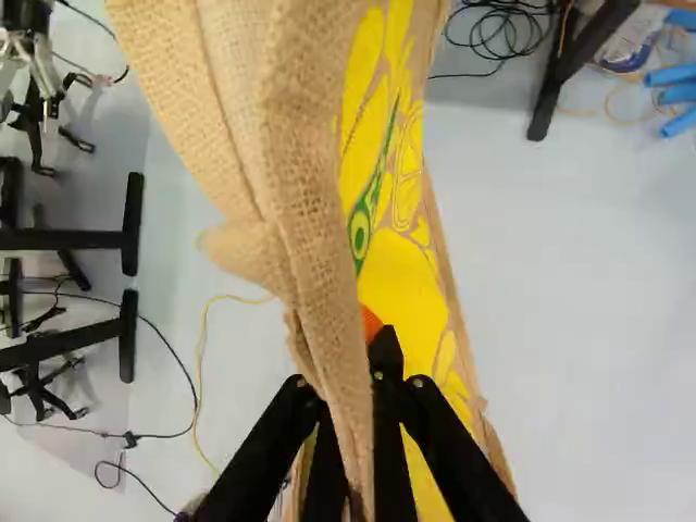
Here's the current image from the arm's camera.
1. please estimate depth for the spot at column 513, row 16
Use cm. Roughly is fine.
103
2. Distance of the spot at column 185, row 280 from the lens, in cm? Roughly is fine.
145
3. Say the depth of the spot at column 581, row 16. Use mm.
924
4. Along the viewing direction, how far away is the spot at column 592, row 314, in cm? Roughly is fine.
109
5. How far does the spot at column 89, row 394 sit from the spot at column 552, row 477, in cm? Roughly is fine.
275
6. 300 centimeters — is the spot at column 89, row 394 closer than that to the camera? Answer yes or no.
yes
